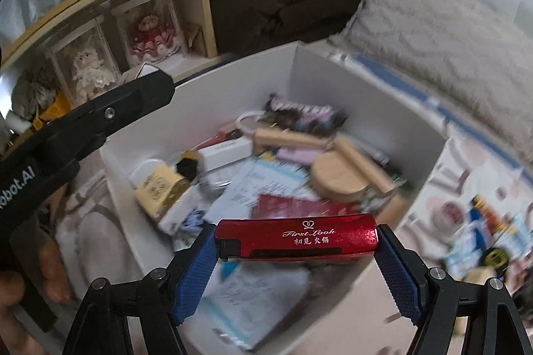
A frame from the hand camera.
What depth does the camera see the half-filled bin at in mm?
275
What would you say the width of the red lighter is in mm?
21
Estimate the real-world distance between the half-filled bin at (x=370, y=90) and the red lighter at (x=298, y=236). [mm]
237
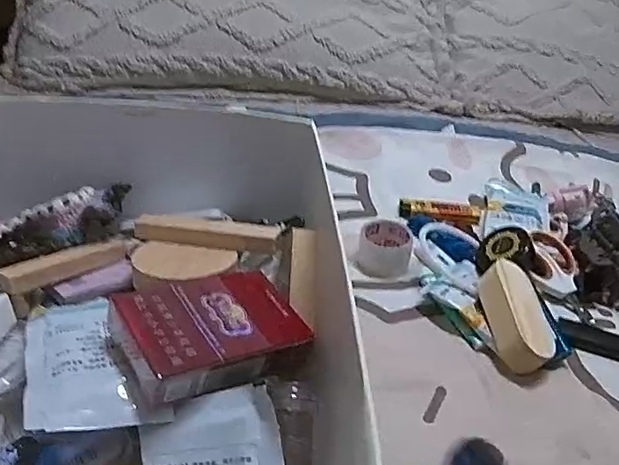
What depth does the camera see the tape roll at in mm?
410
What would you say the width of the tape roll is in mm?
45
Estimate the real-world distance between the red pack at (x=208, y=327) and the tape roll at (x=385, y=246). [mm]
210
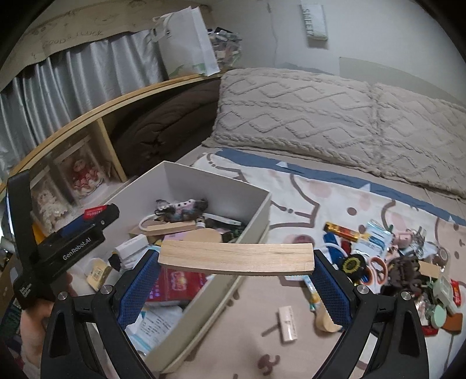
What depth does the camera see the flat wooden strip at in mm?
100
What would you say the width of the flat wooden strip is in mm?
19
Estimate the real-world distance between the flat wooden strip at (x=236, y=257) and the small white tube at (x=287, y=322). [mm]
180
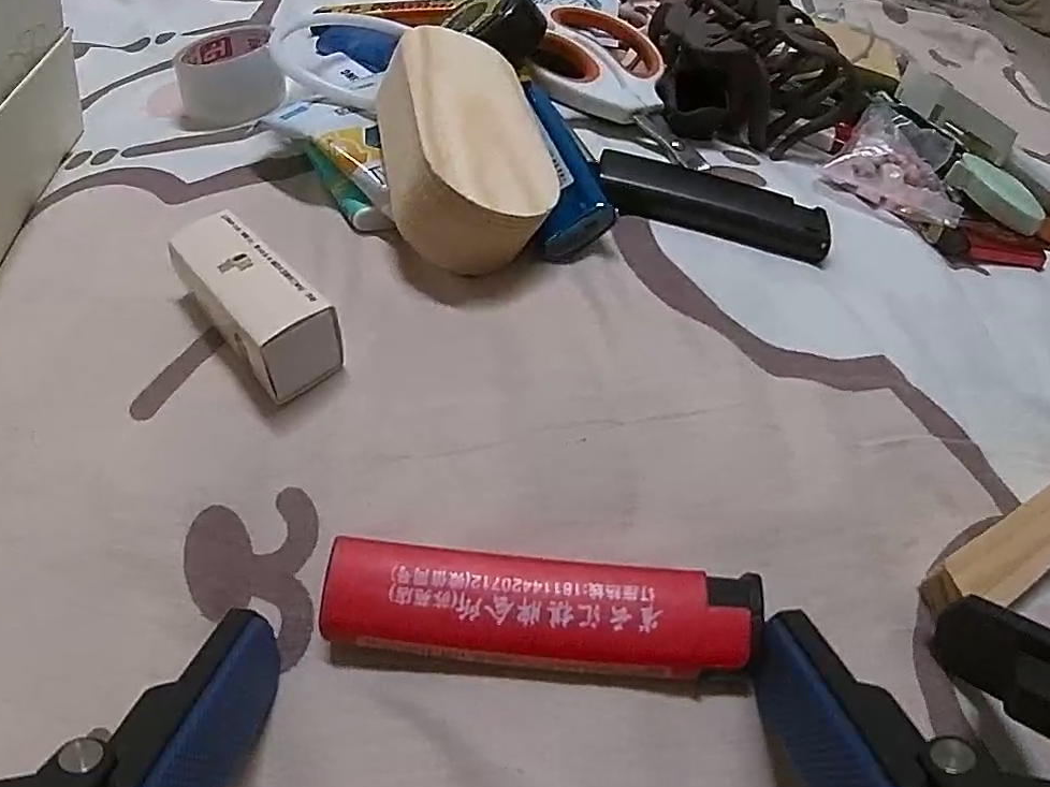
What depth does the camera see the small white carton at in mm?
130
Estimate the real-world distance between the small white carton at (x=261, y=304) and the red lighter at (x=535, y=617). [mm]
85
